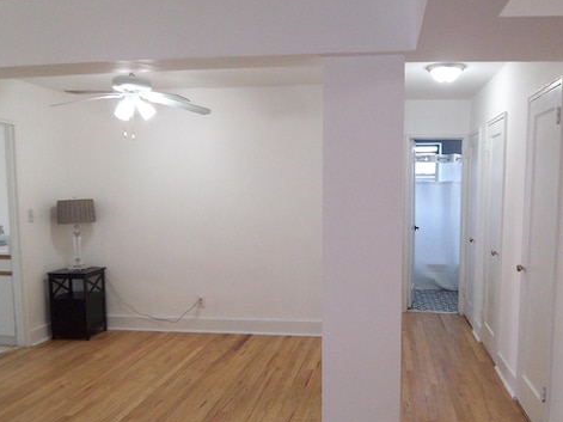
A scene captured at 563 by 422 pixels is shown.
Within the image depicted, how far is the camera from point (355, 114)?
205cm

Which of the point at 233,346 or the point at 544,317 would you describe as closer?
the point at 544,317

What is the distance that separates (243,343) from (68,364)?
4.92 feet

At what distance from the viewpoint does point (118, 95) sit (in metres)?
3.06

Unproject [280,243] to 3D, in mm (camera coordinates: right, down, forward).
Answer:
(-2, 334, 4143)

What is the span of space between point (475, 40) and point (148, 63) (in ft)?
5.44

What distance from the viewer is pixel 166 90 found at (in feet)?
14.4

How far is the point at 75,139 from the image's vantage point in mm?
4518

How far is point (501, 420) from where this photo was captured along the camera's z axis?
96.1 inches

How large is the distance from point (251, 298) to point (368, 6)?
305 cm

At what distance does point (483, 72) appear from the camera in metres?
3.34

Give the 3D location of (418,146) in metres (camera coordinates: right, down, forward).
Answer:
(2.02, -0.94, 5.76)

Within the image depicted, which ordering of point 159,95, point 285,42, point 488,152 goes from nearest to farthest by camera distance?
point 285,42
point 159,95
point 488,152

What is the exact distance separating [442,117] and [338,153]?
3007 millimetres

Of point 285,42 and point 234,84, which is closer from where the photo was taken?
point 285,42

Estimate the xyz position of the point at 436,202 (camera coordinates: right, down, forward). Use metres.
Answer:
(2.23, -0.12, 5.59)

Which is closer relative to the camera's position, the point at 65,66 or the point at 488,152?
the point at 65,66

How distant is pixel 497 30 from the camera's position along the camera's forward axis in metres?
1.66

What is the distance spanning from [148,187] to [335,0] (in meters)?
3.01

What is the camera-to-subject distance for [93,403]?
9.69ft

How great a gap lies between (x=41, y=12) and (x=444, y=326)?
13.9 ft

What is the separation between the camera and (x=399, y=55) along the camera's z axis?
200cm

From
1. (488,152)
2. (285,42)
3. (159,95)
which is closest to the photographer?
(285,42)
